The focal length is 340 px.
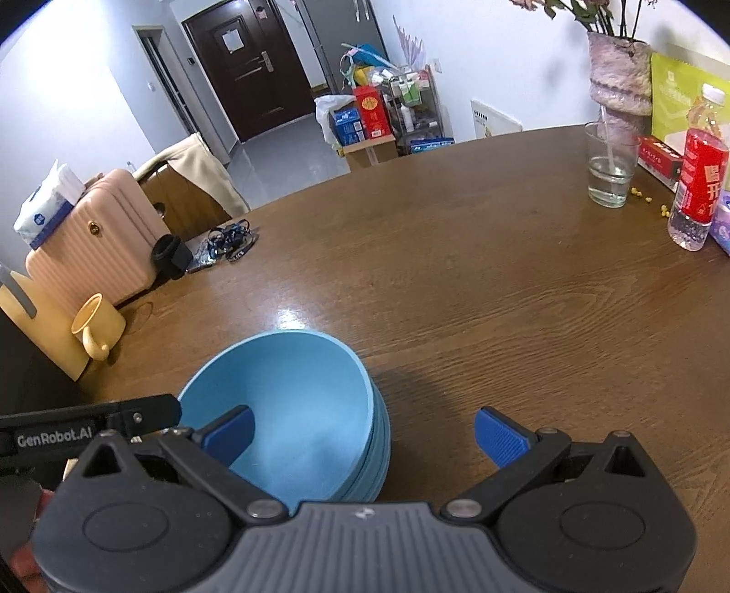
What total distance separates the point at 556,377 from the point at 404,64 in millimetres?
2586

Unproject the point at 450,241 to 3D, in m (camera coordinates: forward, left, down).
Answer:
(0.422, -0.108, -0.113)

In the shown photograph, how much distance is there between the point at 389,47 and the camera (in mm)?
2083

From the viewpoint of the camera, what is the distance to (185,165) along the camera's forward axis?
66.6 cm

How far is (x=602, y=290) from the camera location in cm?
31.1

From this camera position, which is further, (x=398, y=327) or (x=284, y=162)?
(x=284, y=162)

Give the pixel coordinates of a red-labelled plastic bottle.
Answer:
(698,178)

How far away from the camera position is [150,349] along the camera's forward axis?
0.475m

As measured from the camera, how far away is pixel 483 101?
1.164 meters

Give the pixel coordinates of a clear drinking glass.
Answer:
[612,167]

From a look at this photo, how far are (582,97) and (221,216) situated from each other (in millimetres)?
990

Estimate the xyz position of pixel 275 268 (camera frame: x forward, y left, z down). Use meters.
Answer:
(0.494, 0.137, -0.090)

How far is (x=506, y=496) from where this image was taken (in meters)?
0.062

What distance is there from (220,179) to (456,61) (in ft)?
4.198

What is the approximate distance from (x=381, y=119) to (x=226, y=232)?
5.004ft

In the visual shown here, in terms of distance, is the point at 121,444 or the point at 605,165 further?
the point at 605,165

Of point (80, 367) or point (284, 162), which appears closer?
point (80, 367)

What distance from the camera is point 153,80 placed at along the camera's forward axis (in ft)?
6.919

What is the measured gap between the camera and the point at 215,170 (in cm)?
69.9
